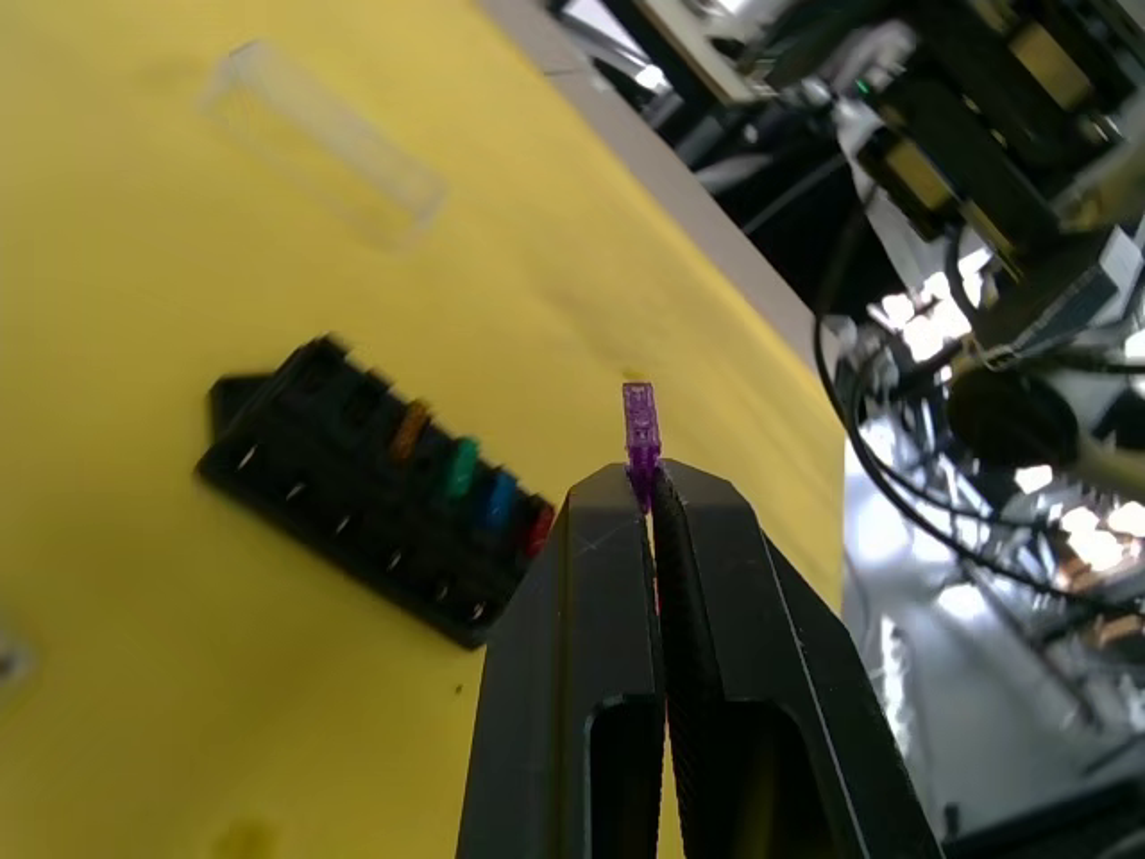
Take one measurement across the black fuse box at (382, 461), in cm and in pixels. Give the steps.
Real span ≈ 4.9 cm
Endpoints: (321, 554), (420, 407)
Apparent span = √((420 - 321)² + (554 - 407)²) = 177 px
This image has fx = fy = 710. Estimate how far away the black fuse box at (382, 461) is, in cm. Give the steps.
Depth = focal length · real span / apparent span = 710 · 4.9 / 177 = 19.7 cm
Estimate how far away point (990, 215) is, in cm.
18.4
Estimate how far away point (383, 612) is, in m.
0.207
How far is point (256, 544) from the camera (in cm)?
19.1
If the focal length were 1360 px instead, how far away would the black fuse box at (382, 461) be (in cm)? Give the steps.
Depth = focal length · real span / apparent span = 1360 · 4.9 / 177 = 37.6 cm
